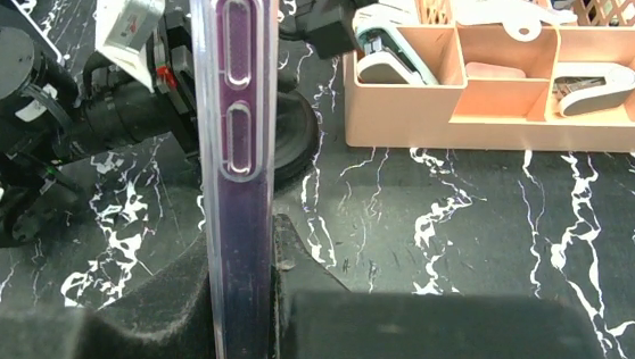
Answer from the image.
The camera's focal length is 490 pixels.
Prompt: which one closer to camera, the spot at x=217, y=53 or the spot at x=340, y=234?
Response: the spot at x=217, y=53

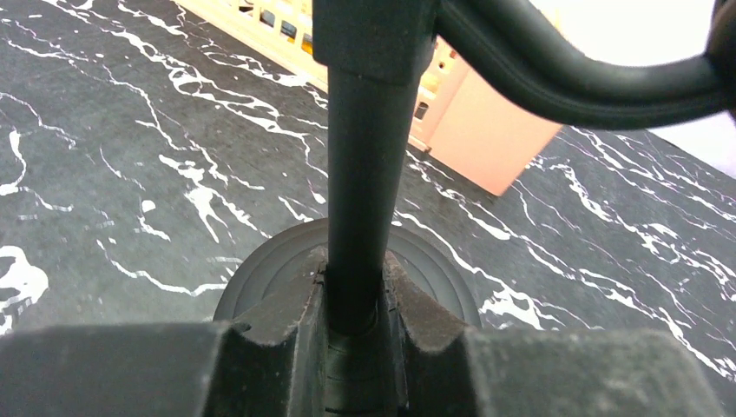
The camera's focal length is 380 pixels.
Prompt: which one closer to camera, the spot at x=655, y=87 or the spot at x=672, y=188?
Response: the spot at x=655, y=87

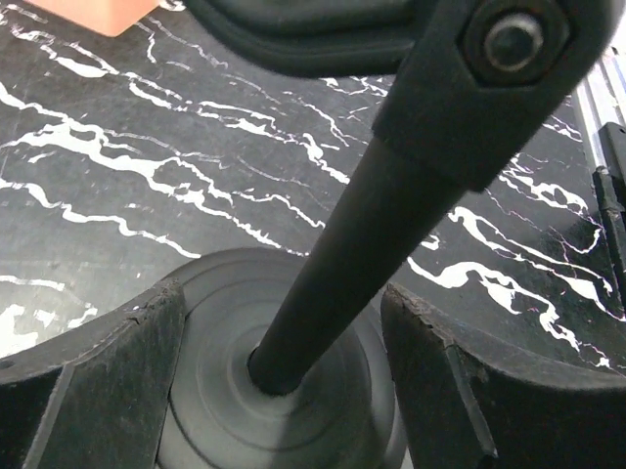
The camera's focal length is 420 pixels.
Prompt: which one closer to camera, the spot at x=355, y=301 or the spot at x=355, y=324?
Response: the spot at x=355, y=301

